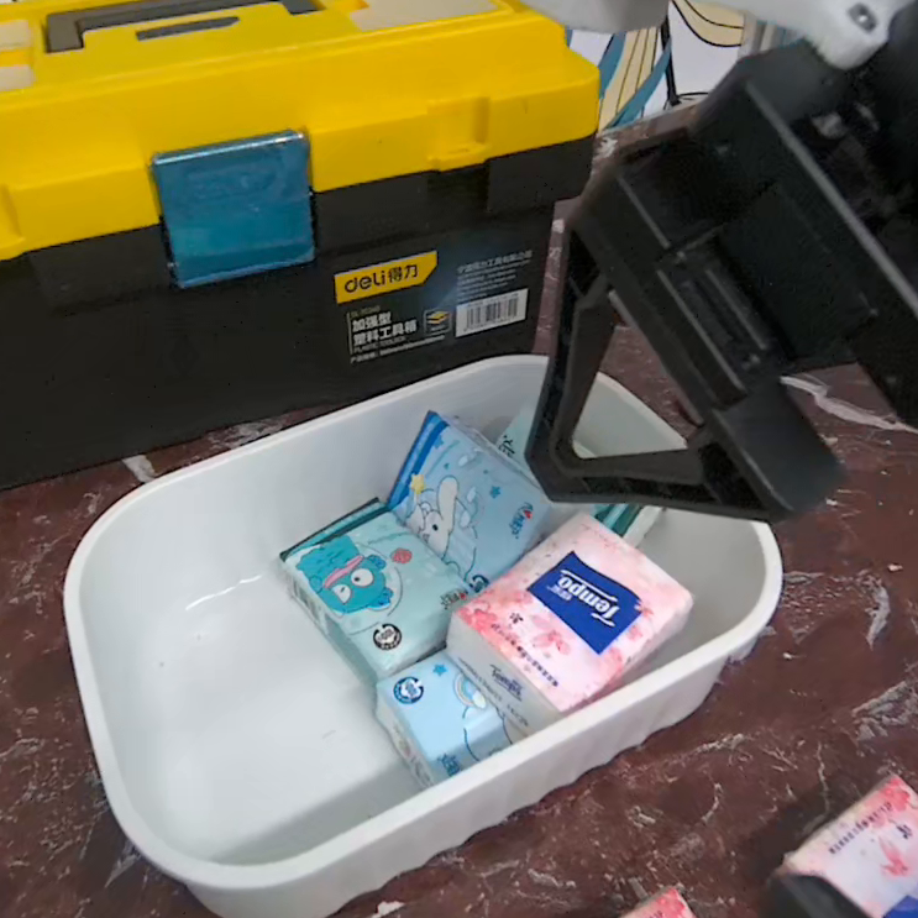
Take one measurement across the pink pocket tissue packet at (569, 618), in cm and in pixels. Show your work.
Physical size: about 7.7 cm
Edges: (484, 690), (644, 555)
Size in the image = sqrt((644 - 484)^2 + (690 - 555)^2) = 209 px
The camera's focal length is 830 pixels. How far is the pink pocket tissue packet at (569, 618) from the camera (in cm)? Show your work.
Depth = focal length * physical size / size in the image = 830 * 7.7 / 209 = 30.6 cm
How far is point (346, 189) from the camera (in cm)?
37.0
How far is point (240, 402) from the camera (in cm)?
44.3
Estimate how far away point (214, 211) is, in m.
0.357
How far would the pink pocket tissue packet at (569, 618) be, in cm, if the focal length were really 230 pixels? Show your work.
Depth = focal length * physical size / size in the image = 230 * 7.7 / 209 = 8.5 cm
